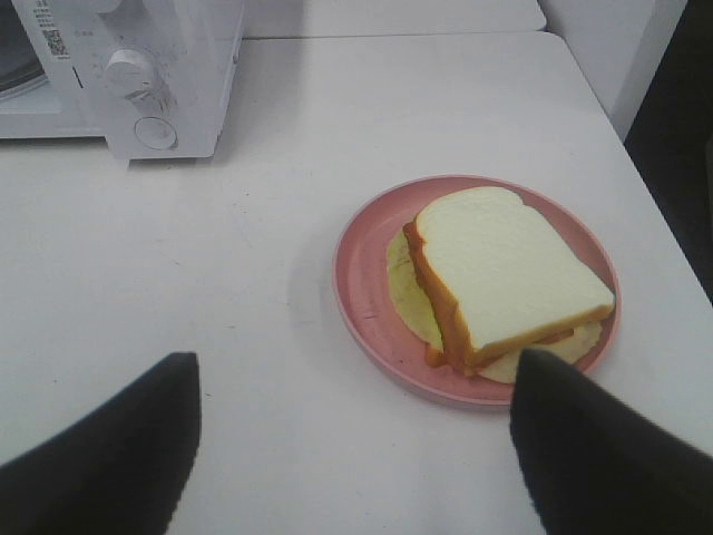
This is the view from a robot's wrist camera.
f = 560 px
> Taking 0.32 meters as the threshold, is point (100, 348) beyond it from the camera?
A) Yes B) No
A)
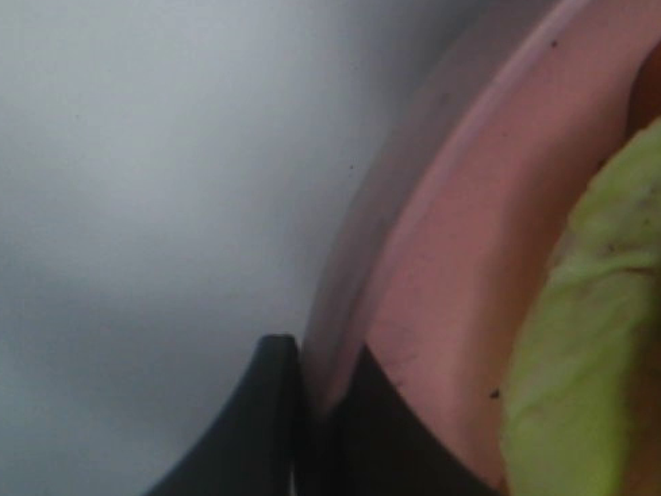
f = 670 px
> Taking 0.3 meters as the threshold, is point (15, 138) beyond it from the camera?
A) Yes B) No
B)
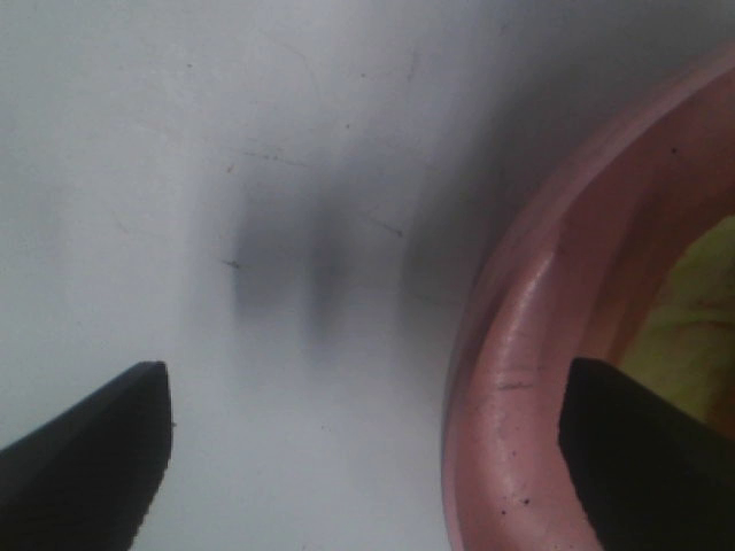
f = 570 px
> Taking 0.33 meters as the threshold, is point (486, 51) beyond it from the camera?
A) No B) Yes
A)
